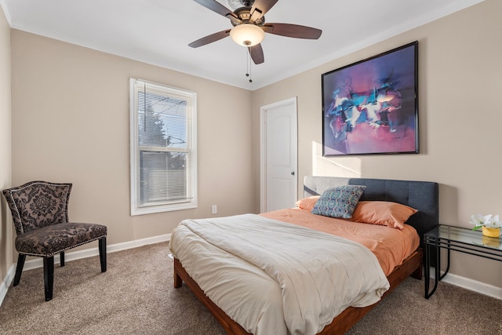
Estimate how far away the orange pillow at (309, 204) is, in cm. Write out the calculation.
Opposite edges: (295, 204), (319, 199)
Physical size ≈ 29.8 cm
Size in pixels = sqrt((319 - 295)^2 + (204 - 199)^2) = 25 px
Focal length ≈ 240 px
Distance from the camera = focal length * physical size / size in pixels = 240 * 29.8 / 25 = 286.1 cm
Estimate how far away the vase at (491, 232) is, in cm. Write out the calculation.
Opposite edges: (481, 231), (500, 233)
Physical size ≈ 14.9 cm
Size in pixels = sqrt((500 - 481)^2 + (233 - 231)^2) = 19 px
Distance from the camera = focal length * physical size / size in pixels = 240 * 14.9 / 19 = 188.2 cm
